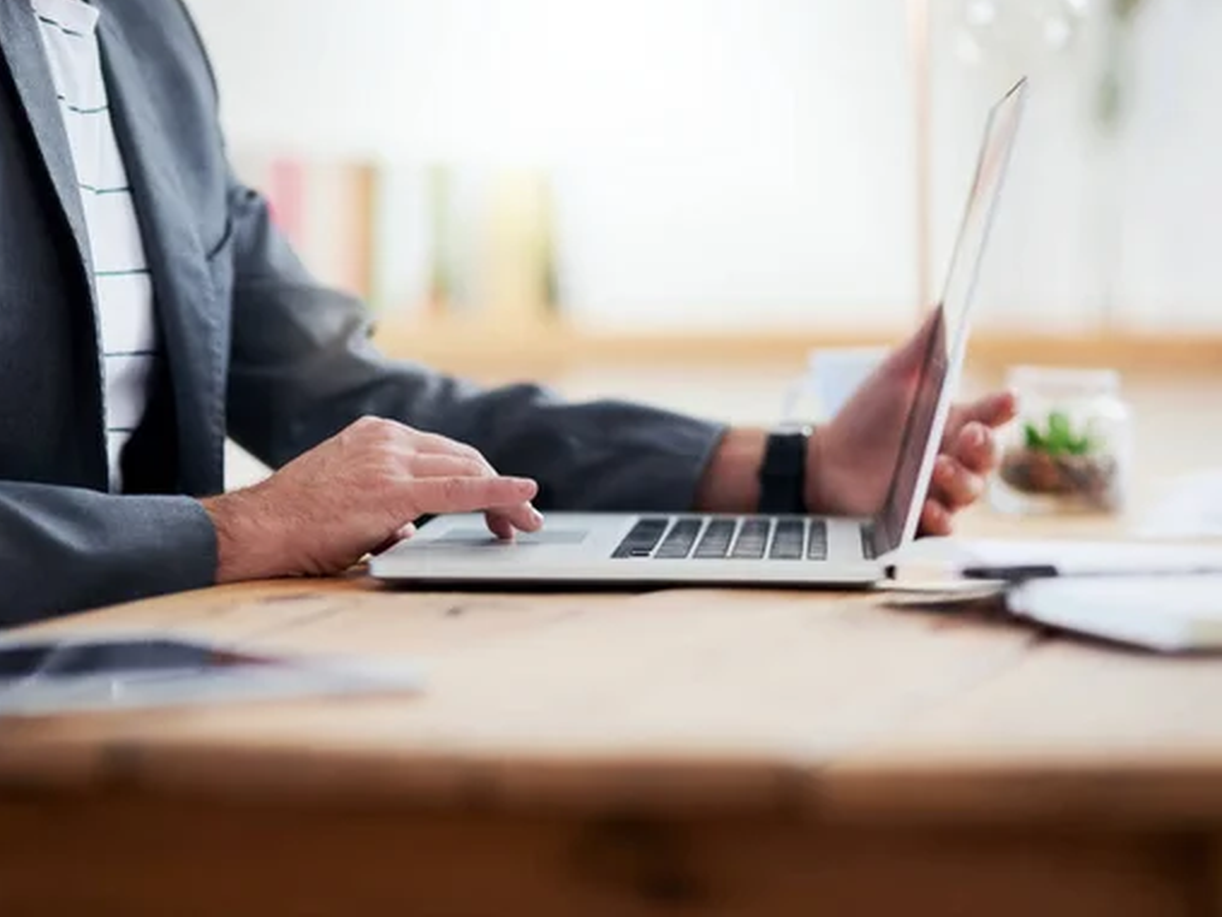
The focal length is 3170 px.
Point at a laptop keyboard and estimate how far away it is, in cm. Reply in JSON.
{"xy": [725, 537], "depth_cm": 154.7}
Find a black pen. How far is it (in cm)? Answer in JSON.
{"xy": [1011, 574], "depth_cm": 138.4}
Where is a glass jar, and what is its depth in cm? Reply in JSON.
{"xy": [1064, 444], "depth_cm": 192.5}
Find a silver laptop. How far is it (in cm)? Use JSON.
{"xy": [746, 533], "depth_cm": 157.4}
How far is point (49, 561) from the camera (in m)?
1.352
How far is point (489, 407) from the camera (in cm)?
174.2
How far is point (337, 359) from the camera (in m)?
1.776
